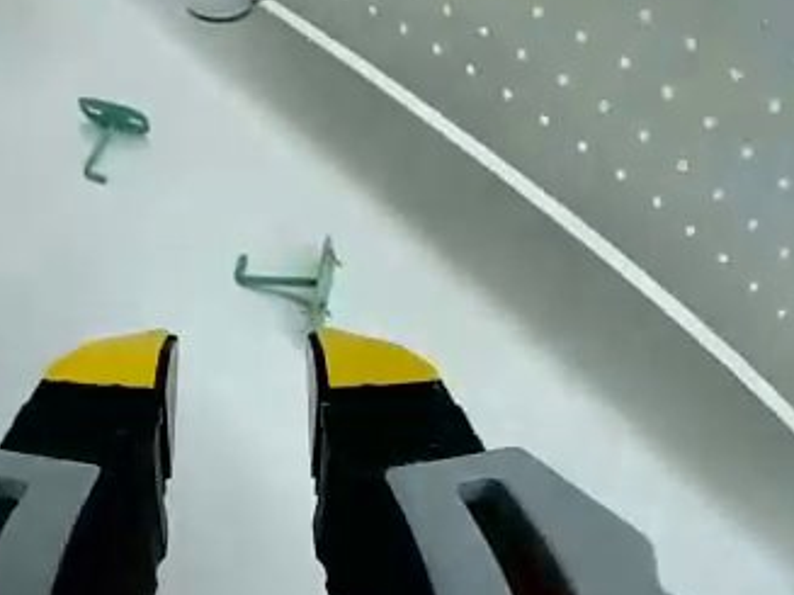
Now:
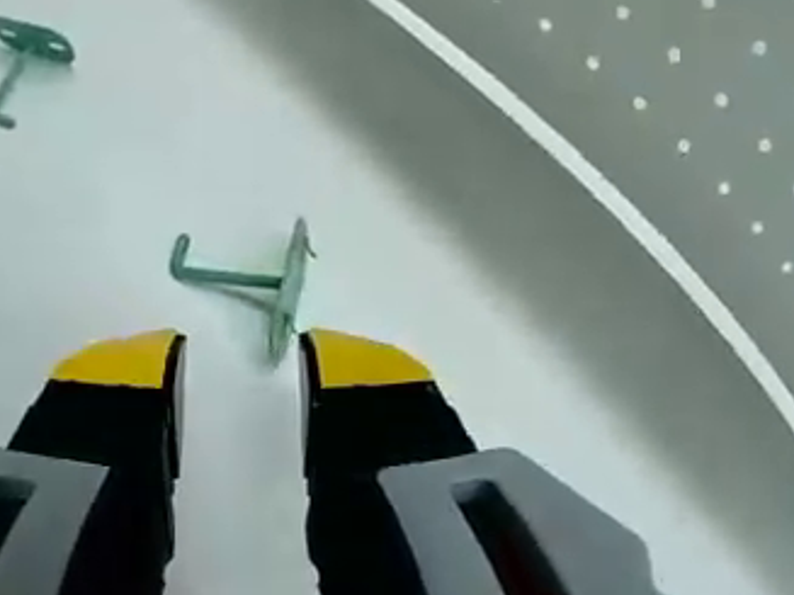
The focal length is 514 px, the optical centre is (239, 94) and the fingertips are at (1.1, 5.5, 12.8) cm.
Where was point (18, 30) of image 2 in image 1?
[104, 109]
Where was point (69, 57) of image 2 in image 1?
[144, 129]
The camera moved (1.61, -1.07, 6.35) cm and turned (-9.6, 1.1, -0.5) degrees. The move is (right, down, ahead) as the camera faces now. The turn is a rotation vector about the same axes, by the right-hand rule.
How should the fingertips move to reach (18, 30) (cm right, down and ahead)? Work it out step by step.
Same point in image 1: (104, 109)
Lens distortion: too large to triangulate
Depth ≈ 20.7 cm
Right of the camera ≈ -9.6 cm
Down from the camera ≈ -2.8 cm
From the fingertips = (right, down, depth) - fingertips = (-9.6, -2.8, 20.7) - (1.1, 5.5, 12.8) = (-10.7, -8.3, 7.9) cm
If I closed now, would that point be between the fingertips? no
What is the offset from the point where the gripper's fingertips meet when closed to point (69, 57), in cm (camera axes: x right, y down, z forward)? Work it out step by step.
Same point in image 1: (144, 129)
Lens distortion: too large to triangulate
Depth ≈ 21.3 cm
Right of the camera ≈ -7.4 cm
Down from the camera ≈ -1.6 cm
From the fingertips = (right, down, depth) - fingertips = (-7.4, -1.6, 21.3) - (1.1, 5.5, 12.8) = (-8.5, -7.1, 8.5) cm
If I closed now, would that point be between the fingertips? no
